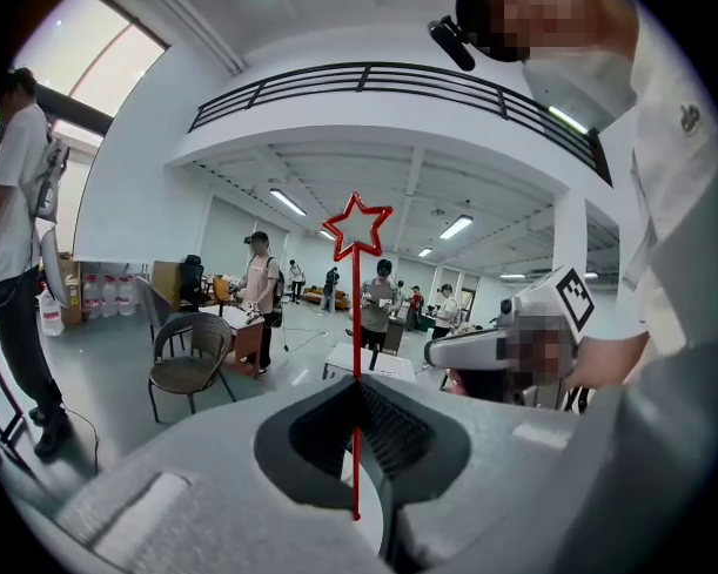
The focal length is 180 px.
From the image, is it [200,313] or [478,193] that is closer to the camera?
[200,313]

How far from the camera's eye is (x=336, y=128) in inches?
48.18

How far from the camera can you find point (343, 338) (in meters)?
3.771

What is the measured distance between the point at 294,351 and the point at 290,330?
90.2 centimetres

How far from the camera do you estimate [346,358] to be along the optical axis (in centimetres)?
134.9

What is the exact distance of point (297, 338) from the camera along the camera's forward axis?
3238mm

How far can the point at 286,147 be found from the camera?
1889 millimetres

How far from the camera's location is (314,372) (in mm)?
2274

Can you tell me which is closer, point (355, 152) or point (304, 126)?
point (304, 126)

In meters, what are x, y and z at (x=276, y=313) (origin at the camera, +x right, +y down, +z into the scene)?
(-1.041, 0.342, 2.115)

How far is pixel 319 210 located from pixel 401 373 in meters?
4.044

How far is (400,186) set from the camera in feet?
7.810

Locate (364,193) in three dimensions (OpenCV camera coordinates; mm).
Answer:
(102, -1635, 2869)

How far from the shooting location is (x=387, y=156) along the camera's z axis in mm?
1813

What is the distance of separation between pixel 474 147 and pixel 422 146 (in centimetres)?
42.6

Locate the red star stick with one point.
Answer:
(356,228)

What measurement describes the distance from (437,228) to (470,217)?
4.824 feet

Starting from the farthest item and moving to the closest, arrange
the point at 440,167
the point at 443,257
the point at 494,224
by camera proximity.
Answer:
the point at 443,257 → the point at 494,224 → the point at 440,167
